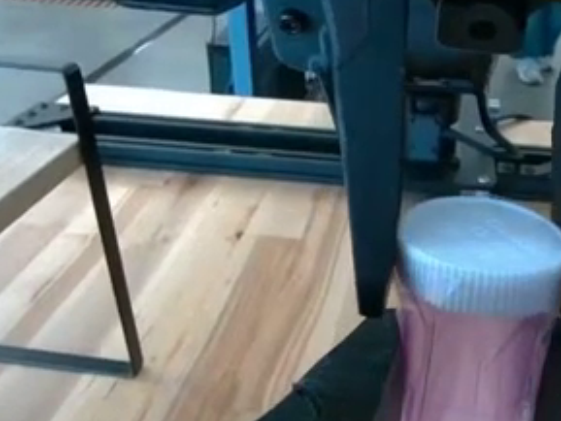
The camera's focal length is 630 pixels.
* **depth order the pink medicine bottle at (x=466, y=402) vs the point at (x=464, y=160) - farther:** the point at (x=464, y=160)
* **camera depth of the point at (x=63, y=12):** 4239 mm
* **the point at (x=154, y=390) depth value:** 363 mm
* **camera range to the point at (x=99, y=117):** 655 mm
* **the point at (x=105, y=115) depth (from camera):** 658 mm
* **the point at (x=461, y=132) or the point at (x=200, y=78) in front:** the point at (x=461, y=132)
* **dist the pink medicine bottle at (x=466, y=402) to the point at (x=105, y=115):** 610 mm
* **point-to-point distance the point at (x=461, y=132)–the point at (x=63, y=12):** 4147 mm
